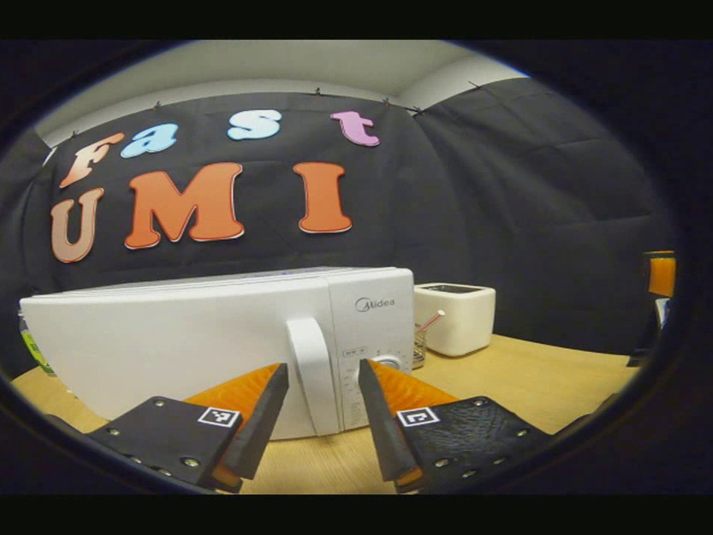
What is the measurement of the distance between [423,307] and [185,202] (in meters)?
0.740

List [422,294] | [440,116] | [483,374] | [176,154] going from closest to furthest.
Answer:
[483,374] < [422,294] < [176,154] < [440,116]

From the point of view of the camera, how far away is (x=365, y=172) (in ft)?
2.858

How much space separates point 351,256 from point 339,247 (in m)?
0.055

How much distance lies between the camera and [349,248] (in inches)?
32.17

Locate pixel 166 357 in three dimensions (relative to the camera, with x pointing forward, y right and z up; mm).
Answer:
(126, -141, -80)

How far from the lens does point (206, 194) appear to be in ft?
1.973

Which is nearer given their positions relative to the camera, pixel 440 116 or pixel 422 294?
pixel 422 294

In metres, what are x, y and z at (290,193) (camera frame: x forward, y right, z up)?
(0.729, -0.212, 0.281)

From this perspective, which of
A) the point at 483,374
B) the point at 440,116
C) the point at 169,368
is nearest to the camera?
the point at 169,368

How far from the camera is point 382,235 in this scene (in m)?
0.878

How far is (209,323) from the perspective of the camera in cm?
13.8

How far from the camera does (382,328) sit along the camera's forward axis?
0.194m

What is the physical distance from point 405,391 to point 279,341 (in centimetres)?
9.9

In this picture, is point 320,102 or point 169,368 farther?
point 320,102

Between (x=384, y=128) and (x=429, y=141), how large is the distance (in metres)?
0.282

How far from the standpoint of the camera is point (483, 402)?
0.069 m

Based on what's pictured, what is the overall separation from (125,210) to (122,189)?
101 mm

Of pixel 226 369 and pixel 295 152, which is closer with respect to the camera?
pixel 226 369

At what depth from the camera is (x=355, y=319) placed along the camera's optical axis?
0.605 ft

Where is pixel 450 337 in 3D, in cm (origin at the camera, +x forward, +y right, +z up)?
(40.3, 18.1, -14.5)

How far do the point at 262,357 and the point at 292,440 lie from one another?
0.135 metres

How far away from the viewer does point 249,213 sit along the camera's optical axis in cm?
66.6
